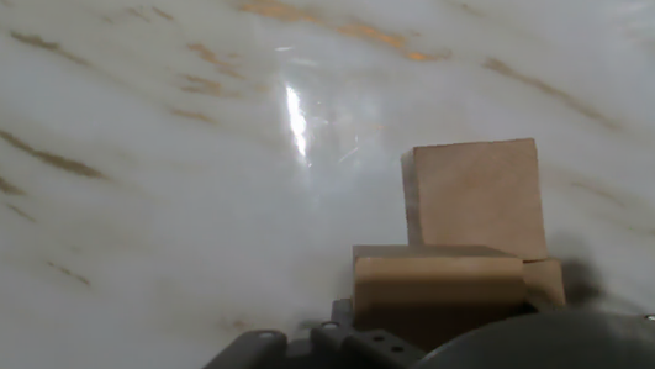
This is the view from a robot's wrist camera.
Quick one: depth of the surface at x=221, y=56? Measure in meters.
The camera is 0.327 meters from the surface at x=221, y=56.

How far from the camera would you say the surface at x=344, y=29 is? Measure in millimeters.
326 millimeters from the camera.

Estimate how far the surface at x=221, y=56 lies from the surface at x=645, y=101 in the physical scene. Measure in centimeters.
Best guess: 24.8 centimeters.

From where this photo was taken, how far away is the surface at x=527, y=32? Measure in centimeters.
The depth is 32.4 centimeters.

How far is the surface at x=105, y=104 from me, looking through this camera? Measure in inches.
Its depth is about 12.9 inches.

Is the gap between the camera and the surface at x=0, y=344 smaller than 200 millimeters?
no

